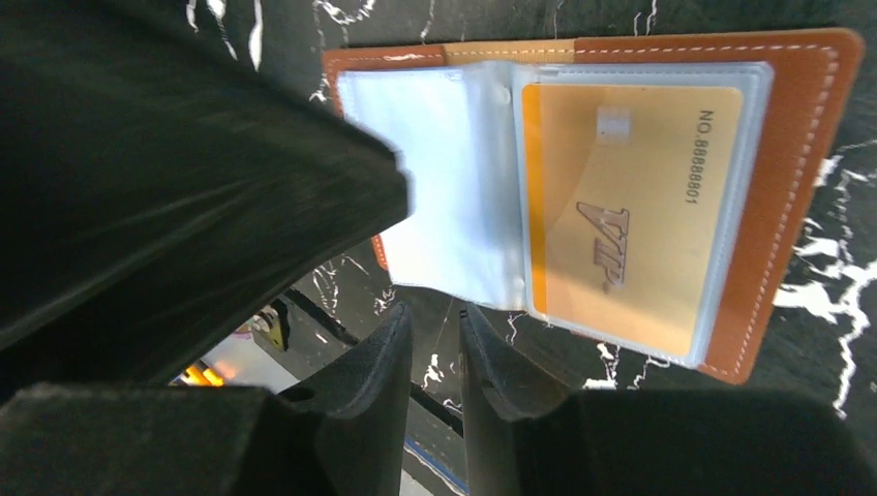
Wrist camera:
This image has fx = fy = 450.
Check the distance from my fingertips to the orange-tan credit card at <629, 145>. Measure in cm. Format: JSON
=> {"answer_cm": 7.7}
What is the lateral distance, with direction, from the gripper tips to the leather at <811, 56>? Measure in cm. Format: JSON Use signs: + is right.
=> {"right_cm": 7.8}
Approach-axis distance from fingertips to the leather at <811, 56>, please. Measure in cm. Format: JSON
=> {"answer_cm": 0.7}
